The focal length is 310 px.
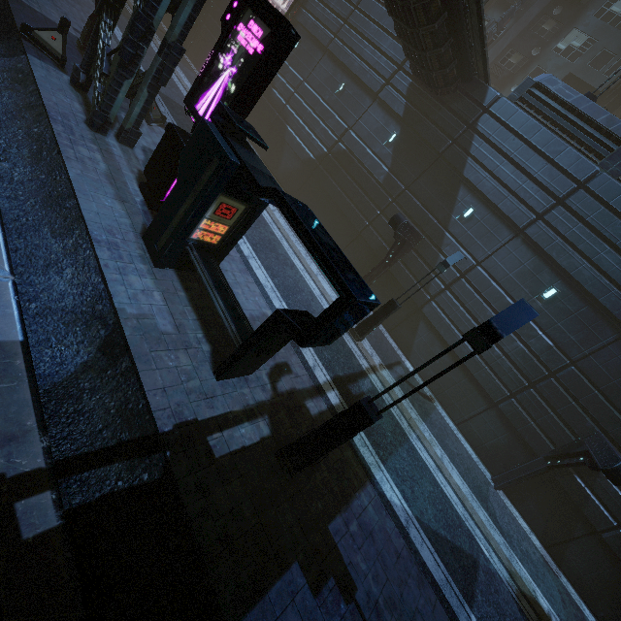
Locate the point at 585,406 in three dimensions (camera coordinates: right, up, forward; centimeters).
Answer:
(1181, -410, 1333)

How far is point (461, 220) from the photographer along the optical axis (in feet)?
53.9

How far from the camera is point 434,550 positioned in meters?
8.52

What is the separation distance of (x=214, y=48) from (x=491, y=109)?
46.8 ft

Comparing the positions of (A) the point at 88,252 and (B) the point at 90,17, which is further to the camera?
(B) the point at 90,17

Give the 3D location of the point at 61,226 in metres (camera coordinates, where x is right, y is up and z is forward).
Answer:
(-5.90, 1.99, 7.36)

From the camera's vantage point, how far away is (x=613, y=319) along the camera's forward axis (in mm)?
13102

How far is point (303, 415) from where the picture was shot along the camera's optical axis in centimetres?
830

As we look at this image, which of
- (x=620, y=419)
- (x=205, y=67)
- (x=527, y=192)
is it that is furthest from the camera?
(x=527, y=192)

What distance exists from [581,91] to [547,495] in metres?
31.4

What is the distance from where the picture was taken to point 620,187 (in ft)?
42.6

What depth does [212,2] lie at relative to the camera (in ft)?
91.5

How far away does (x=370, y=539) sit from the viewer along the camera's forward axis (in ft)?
23.6

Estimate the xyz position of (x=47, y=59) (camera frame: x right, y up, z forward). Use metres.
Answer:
(-9.23, 8.79, 10.88)

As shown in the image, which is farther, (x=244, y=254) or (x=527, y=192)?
(x=527, y=192)

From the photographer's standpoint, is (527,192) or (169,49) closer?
(169,49)

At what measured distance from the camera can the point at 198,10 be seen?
8969mm

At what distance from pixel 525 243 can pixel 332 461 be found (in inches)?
547

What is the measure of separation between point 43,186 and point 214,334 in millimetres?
5732

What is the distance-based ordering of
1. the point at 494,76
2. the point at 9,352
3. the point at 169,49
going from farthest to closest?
the point at 494,76, the point at 169,49, the point at 9,352

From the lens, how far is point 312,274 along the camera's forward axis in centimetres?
1573

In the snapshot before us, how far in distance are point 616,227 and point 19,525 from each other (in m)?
19.8

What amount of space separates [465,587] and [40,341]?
39.1 feet
